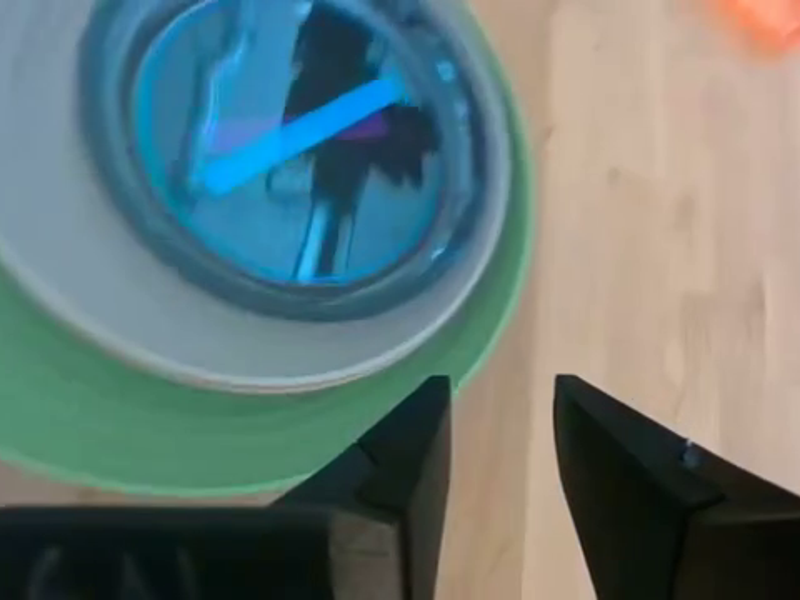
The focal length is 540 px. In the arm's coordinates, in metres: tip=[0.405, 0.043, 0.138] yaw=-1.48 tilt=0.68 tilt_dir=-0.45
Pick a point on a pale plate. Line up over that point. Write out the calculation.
Pale plate: at (27, 217)
Where the gripper would land: (370, 405)
Error right in the image ~ -0.110 m
Error up in the image ~ 0.051 m
Image right, in the arm's axes = (cos(yaw), sin(yaw)) = (cos(-1.48), sin(-1.48)) = (0.091, -0.996)
Image up, in the arm's axes = (-sin(yaw), cos(yaw)) = (0.996, 0.091)
Move = error right * image right + error up * image up = -0.110 * (0.091, -0.996) + 0.051 * (0.996, 0.091) = (0.041, 0.114) m
New position = tip + move = (0.405, 0.043) + (0.041, 0.114) = (0.446, 0.157) m
Distance to move = sqrt(0.041**2 + 0.114**2) = 0.121 m
Lined up to begin with (within 0.02 m)? 0.121 >= 0.02, so no
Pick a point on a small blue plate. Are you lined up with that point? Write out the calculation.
Small blue plate: at (287, 159)
Where the gripper would land: (370, 405)
Error right in the image ~ -0.037 m
Error up in the image ~ 0.095 m
Image right, in the arm's axes = (cos(yaw), sin(yaw)) = (cos(-1.48), sin(-1.48)) = (0.091, -0.996)
Image up, in the arm's axes = (-sin(yaw), cos(yaw)) = (0.996, 0.091)
Move = error right * image right + error up * image up = -0.037 * (0.091, -0.996) + 0.095 * (0.996, 0.091) = (0.091, 0.045) m
New position = tip + move = (0.405, 0.043) + (0.091, 0.045) = (0.496, 0.088) m
Distance to move = sqrt(0.091**2 + 0.045**2) = 0.102 m
Lined up (within 0.02 m)? 0.102 >= 0.02, so no
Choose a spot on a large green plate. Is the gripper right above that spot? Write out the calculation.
Large green plate: at (12, 392)
Where the gripper would land: (370, 405)
Error right in the image ~ -0.108 m
Error up in the image ~ 0.002 m
Image right, in the arm's axes = (cos(yaw), sin(yaw)) = (cos(-1.48), sin(-1.48)) = (0.091, -0.996)
Image up, in the arm's axes = (-sin(yaw), cos(yaw)) = (0.996, 0.091)
Move = error right * image right + error up * image up = -0.108 * (0.091, -0.996) + 0.002 * (0.996, 0.091) = (-0.008, 0.108) m
New position = tip + move = (0.405, 0.043) + (-0.008, 0.108) = (0.397, 0.151) m
Distance to move = sqrt((-0.008)**2 + 0.108**2) = 0.108 m
Lined up (within 0.02 m)? 0.108 >= 0.02, so no
